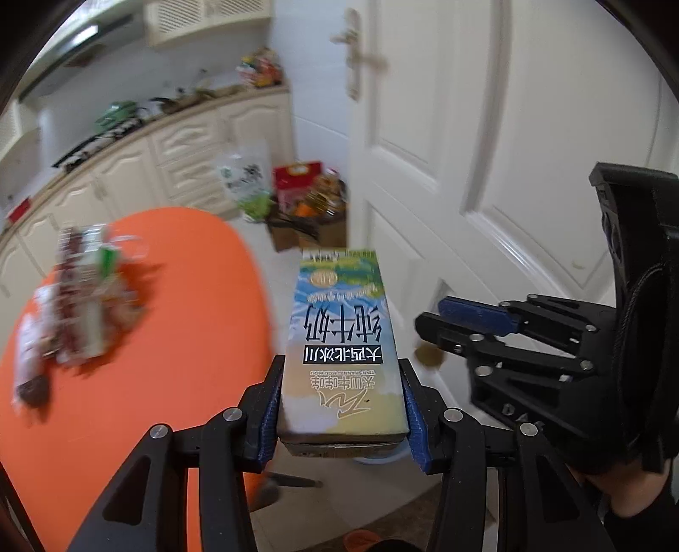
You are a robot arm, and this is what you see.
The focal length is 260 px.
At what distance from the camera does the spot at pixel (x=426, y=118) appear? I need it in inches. 12.7
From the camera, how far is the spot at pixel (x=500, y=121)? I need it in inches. 8.4
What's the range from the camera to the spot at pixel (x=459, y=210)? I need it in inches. 13.7
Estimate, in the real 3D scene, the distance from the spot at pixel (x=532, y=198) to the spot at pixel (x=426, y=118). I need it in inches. 8.0
